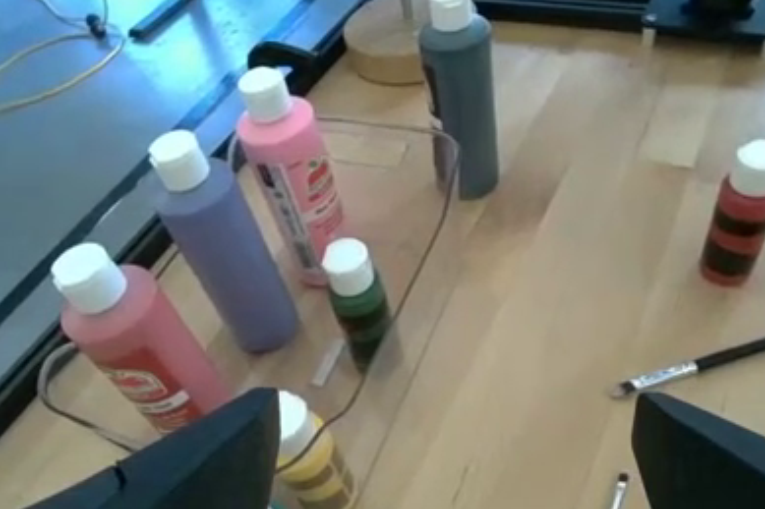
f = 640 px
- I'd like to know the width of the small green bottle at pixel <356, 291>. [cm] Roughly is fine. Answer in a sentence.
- Measured across, the small green bottle at pixel <356, 291> comes to 3cm.
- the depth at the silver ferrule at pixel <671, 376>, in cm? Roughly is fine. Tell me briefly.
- The silver ferrule at pixel <671, 376> sits 39cm from the camera.
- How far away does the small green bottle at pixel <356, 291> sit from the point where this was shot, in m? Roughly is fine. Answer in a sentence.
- The small green bottle at pixel <356, 291> sits 0.37m from the camera.
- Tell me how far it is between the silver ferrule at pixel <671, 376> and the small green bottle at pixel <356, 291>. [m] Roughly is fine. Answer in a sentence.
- The distance of the silver ferrule at pixel <671, 376> from the small green bottle at pixel <356, 291> is about 0.20m.
